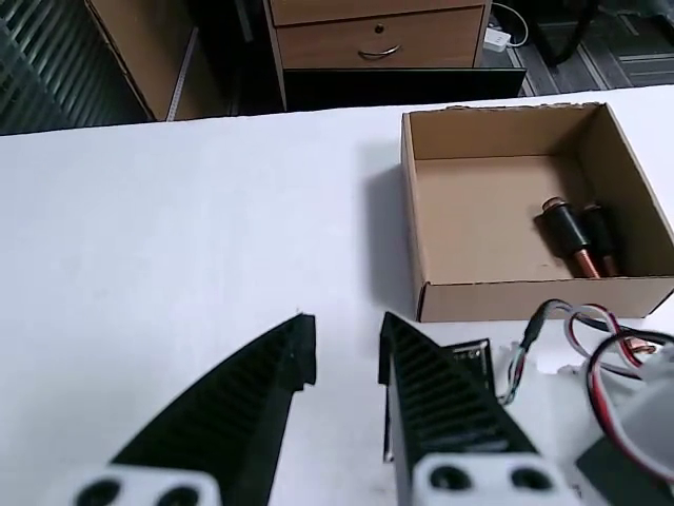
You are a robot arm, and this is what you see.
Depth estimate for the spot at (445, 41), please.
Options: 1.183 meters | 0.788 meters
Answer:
1.183 meters
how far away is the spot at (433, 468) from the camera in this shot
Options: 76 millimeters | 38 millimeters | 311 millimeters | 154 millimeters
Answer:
76 millimeters
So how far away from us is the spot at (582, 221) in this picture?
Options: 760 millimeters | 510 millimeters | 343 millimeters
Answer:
343 millimeters
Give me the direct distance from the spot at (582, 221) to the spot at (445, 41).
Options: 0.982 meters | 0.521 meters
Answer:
0.982 meters
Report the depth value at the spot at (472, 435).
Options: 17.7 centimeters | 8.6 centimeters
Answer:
8.6 centimeters
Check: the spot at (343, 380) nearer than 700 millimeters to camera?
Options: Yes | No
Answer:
Yes
